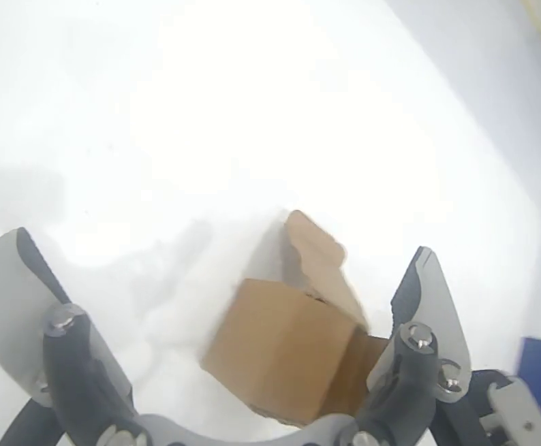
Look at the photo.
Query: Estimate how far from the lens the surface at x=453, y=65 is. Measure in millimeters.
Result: It's 1784 millimeters away.
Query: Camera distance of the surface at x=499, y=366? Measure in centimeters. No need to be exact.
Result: About 53 centimeters from the camera.
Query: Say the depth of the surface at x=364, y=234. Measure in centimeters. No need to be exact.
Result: Somewhere near 38 centimeters.
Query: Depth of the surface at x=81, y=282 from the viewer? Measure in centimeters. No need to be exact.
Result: Depth: 21 centimeters.
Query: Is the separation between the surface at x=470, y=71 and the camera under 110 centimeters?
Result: Nope.
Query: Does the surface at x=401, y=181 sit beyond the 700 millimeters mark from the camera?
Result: Nope.
